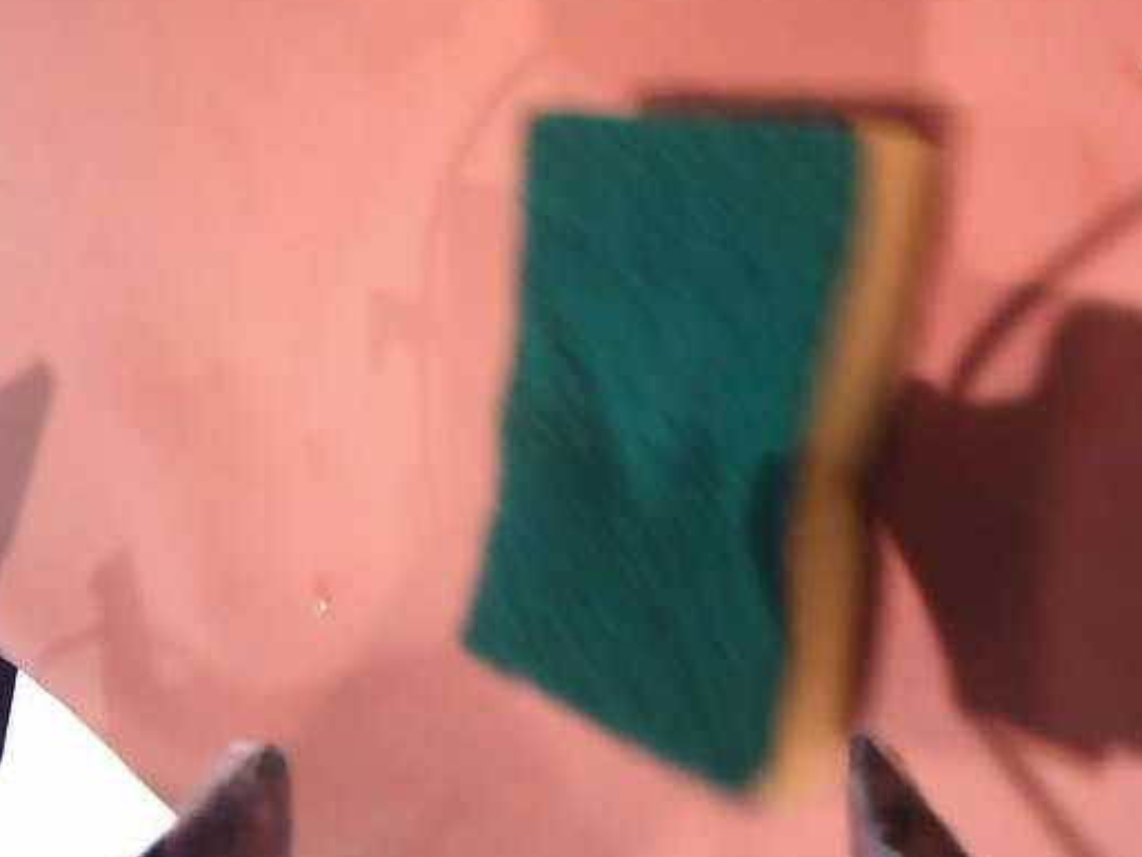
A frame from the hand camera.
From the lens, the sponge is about 16.6 centimeters away.
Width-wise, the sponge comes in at 6.8 centimeters.
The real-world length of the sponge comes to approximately 10.6 centimeters.
